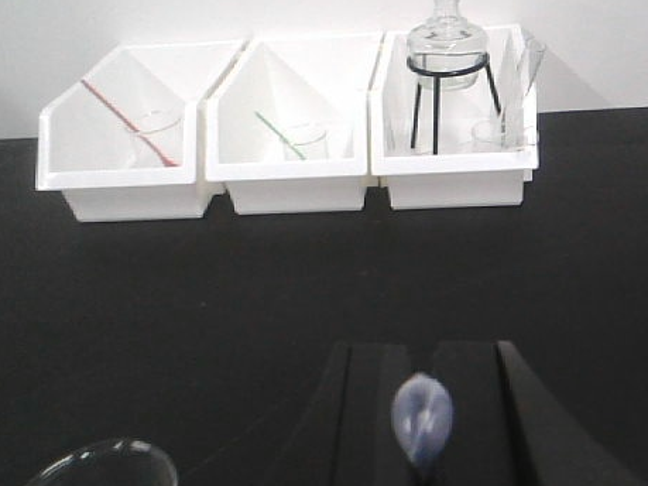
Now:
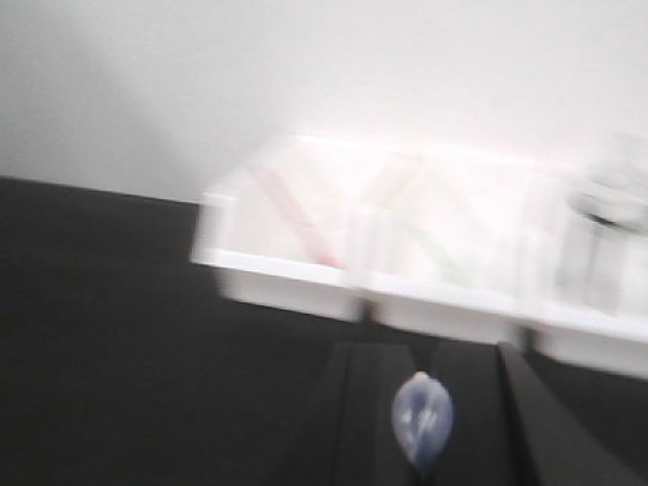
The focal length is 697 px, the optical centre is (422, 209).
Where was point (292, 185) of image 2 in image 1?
[123, 96]
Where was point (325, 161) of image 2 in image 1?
[153, 66]
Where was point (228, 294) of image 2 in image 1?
[75, 217]
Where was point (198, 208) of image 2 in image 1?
[37, 140]
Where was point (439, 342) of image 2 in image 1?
[299, 217]
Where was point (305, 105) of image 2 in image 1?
[117, 9]
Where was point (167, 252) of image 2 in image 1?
[5, 188]
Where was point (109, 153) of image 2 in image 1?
out of view
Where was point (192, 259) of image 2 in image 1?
[34, 190]
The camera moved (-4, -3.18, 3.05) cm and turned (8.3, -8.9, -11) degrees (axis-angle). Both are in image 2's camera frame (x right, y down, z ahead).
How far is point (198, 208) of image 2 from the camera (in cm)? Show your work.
Match in image 1: (37, 140)
Lens distortion: small
With the camera's turn undone = (37, 140) rotated by (-8.3, 8.9, 11) degrees = (180, 185)
Disparity in y = 185 - 208 = -23 px
Pixels from centre = 185 - 209 = -24 px
Depth = (focal length * move down - pixels from centre * move ahead) / disparity = (697 * (-3.18) - (-24) * 3.05) / (-23) = (-2216.46 - (-73.2)) / (-23) = -2143.26 / (-23) = 93.2 cm
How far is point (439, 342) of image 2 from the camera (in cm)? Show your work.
Match in image 1: (299, 217)
Lens distortion: small
With the camera's turn undone = (299, 217) rotated by (-8.3, 8.9, 11) degrees = (398, 304)
Disparity in x = 398 - 439 = -41 px
Pixels from centre = 398 - 422 = -24 px
Depth = (focal length * move right - pixels from centre * move ahead) / disparity = (697 * (-4) - (-24) * 3.05) / (-41) = (-2788 - (-73.2)) / (-41) = -2714.8 / (-41) = 66.2 cm
